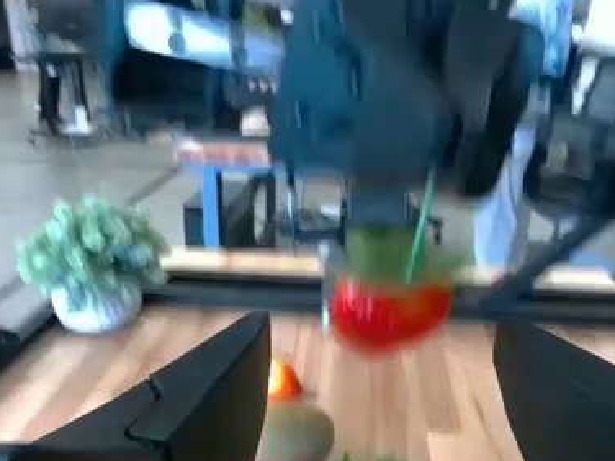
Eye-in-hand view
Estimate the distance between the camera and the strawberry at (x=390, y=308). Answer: 4.2 inches
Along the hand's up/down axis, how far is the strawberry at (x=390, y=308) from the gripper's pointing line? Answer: Up by 0.4 inches
